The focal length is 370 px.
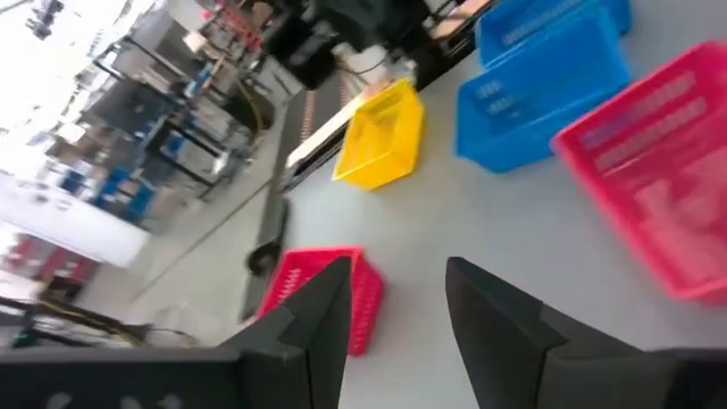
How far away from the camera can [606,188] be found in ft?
0.97

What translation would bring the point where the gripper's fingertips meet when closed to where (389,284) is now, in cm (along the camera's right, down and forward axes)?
(1.5, 6.9, 31.3)

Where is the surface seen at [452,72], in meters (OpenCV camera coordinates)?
(0.130, -0.207, 0.557)

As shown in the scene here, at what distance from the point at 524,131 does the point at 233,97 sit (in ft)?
13.98

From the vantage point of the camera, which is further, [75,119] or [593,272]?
[75,119]

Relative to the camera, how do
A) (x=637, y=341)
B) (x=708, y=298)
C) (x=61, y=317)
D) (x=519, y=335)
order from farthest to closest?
(x=61, y=317), (x=637, y=341), (x=708, y=298), (x=519, y=335)

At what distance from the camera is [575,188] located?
1.055 ft

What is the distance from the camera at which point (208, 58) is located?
4.25 metres

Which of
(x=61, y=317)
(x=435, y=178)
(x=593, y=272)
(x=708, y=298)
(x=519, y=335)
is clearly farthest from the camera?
(x=61, y=317)

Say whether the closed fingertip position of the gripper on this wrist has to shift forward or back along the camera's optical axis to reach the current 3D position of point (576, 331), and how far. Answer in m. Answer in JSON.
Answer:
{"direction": "back", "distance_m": 0.047}

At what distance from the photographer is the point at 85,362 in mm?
35

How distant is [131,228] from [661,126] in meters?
5.33

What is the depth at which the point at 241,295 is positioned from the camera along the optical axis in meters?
2.61

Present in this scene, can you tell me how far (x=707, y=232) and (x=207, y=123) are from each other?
4587 millimetres

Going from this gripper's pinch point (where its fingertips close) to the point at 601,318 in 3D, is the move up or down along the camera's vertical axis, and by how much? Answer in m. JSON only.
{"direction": "down", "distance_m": 0.059}

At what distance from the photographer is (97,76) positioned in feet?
12.89

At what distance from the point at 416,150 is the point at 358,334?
0.847 feet

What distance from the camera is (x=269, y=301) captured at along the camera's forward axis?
46.5cm

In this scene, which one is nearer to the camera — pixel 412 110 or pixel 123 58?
pixel 412 110

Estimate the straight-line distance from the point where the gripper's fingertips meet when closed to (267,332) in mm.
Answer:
55

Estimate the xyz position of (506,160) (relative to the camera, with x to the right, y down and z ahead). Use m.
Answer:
(0.140, -0.048, 0.368)

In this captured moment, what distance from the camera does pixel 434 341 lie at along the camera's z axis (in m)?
0.34

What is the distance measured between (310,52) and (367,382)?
322 mm

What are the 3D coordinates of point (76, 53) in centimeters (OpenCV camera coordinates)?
(-301.2, -160.1, 377.8)

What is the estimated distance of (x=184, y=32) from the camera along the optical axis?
13.411ft

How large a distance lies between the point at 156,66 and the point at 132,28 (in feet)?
1.34

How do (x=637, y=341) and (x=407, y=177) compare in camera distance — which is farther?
(x=407, y=177)
